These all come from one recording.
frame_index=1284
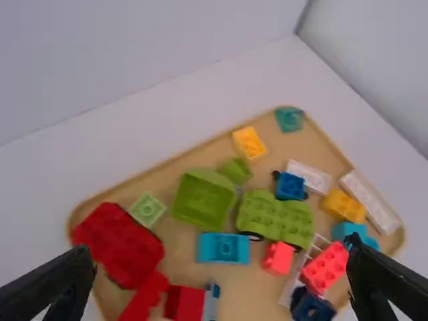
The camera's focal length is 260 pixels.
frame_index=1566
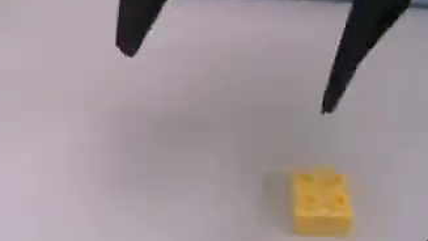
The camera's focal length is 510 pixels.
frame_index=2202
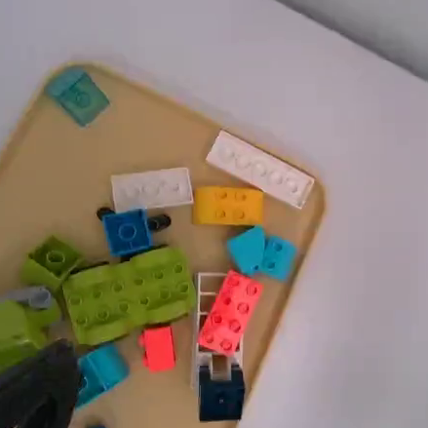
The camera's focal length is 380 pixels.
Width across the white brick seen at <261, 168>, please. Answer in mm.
32 millimeters
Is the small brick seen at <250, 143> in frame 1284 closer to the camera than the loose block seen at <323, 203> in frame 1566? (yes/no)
No
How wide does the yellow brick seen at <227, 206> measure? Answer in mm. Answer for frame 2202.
33 millimeters
